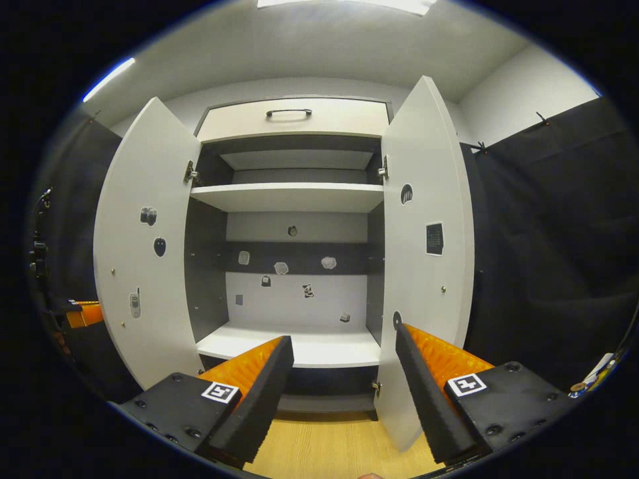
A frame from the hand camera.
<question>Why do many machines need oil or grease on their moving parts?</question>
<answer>Lubrication reduces friction, so the parts wear more slowly and stay cooler.</answer>
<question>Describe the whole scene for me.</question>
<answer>A pale cabinet stands with both of its doors swung open, showing mostly empty shelves and a drawer above them. Small grey and black sticker-like pictures are scattered on the doors and the back panel. Black and orange gripper fingers reach in from the bottom, and black fabric hangs on both sides.</answer>
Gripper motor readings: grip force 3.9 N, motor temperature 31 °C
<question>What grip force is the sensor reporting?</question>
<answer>3.9 N</answer>
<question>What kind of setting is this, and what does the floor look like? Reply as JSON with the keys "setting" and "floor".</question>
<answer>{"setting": "indoors", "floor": "light wood-look"}</answer>
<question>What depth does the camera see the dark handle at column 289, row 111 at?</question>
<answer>16.7 inches.</answer>
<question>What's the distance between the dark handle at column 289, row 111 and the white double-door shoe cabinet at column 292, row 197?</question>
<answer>9.7 inches.</answer>
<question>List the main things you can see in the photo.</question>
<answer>Open cabinet, drawer, shelves, stickers, gripper fingers, black curtains</answer>
